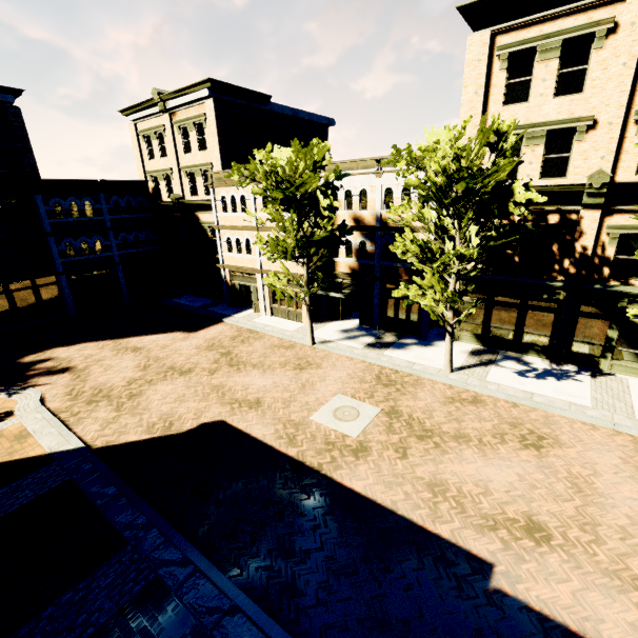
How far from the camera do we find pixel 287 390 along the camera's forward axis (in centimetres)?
1497

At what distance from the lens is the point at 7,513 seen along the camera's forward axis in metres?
9.32

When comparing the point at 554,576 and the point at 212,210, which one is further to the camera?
the point at 212,210

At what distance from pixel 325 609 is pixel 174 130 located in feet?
96.2

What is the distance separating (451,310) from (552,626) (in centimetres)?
1051

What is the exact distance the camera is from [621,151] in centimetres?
1279

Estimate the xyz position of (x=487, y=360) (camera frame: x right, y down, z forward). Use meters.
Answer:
(8.34, 2.06, 16.54)

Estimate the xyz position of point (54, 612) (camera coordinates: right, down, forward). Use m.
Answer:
(-5.47, 6.07, 6.96)

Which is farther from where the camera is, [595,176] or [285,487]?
[595,176]

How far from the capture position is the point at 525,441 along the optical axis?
11.3m

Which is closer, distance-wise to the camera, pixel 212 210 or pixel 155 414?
pixel 155 414

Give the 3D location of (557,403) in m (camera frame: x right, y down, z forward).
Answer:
(9.26, 3.30, 12.99)

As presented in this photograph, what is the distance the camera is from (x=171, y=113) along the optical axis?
2487cm

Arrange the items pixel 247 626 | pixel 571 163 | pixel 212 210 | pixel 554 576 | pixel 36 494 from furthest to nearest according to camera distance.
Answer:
pixel 212 210 → pixel 571 163 → pixel 36 494 → pixel 554 576 → pixel 247 626

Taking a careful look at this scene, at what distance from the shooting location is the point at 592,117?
41.9 ft

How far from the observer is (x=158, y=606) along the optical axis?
22.9ft

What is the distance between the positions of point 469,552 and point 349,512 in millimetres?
2981

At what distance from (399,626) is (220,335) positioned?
1750 cm

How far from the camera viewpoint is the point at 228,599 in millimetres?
7043

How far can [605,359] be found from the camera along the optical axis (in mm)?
14831

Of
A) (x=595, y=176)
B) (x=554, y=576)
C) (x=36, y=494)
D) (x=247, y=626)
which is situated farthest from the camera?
(x=595, y=176)

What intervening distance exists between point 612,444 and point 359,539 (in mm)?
9165

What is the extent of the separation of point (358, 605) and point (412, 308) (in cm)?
1478
